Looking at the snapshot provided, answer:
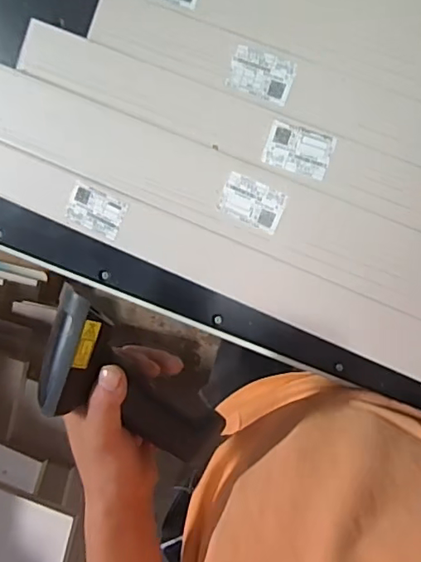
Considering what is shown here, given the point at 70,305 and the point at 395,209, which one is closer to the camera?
the point at 70,305

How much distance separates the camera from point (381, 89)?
0.466 metres

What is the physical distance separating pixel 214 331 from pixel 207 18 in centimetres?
29.0

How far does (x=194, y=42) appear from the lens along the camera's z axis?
0.503m

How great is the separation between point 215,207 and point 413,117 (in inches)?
7.45

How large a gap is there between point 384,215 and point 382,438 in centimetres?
19.1

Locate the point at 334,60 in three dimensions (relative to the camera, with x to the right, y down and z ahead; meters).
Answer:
(0.109, -0.192, 0.473)

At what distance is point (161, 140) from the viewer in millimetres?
517

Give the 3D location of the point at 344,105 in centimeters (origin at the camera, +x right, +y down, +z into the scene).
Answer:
(11.8, -15.3, 47.3)

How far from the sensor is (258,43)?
1.600ft

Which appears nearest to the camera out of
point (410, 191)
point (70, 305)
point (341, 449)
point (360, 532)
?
point (360, 532)

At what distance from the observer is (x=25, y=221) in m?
0.600

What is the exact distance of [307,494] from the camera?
1.221 feet

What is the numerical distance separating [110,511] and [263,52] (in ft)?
1.329

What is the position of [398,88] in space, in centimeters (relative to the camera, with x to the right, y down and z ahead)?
(16.2, -16.5, 46.3)

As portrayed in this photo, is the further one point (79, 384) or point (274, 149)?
point (274, 149)

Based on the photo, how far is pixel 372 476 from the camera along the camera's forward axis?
1.222ft

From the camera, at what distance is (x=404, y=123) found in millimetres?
463

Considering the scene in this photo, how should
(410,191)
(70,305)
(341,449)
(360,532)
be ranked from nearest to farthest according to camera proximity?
(360,532) → (70,305) → (341,449) → (410,191)

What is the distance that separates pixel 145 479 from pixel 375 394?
0.225 meters

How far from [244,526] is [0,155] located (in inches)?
16.17

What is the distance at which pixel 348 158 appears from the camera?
1.562 feet

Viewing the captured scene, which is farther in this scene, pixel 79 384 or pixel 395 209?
pixel 395 209
